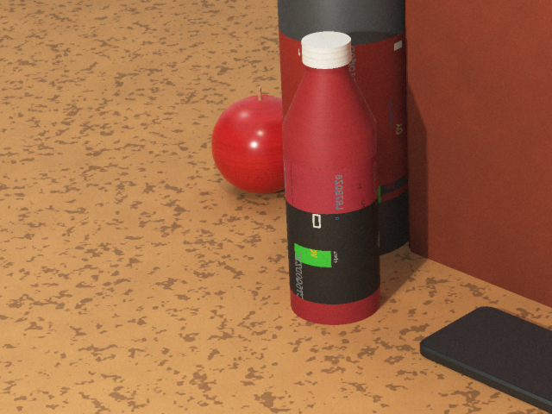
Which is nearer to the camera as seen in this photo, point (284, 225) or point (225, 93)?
point (284, 225)

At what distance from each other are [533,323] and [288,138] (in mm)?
191

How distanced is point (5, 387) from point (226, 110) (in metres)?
0.311

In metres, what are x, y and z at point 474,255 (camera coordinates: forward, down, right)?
(1.149, 0.032, 0.131)

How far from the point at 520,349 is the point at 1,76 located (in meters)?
0.655

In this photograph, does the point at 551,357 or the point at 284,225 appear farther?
the point at 284,225

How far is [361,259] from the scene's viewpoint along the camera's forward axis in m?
1.092

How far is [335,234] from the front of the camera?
1.078 m

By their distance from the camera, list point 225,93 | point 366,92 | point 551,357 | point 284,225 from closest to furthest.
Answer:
1. point 551,357
2. point 366,92
3. point 284,225
4. point 225,93

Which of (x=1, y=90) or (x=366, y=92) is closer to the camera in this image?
(x=366, y=92)

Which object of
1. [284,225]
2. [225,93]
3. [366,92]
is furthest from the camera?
[225,93]

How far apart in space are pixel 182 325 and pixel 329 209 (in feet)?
0.418

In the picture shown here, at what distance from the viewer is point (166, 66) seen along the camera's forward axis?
5.050 feet

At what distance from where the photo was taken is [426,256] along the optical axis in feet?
3.882

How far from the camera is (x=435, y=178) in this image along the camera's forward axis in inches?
45.34

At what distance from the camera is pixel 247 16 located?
5.414 feet

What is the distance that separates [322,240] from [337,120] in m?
0.079

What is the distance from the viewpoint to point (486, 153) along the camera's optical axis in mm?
1109

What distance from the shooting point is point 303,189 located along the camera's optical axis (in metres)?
1.071

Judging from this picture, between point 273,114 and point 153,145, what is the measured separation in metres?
0.159

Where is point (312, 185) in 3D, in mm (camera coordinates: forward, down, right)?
(1066, -14, 23)

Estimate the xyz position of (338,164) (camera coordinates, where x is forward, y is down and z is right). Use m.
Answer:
(1.058, -0.026, 0.038)

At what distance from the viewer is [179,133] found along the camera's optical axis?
1401 millimetres
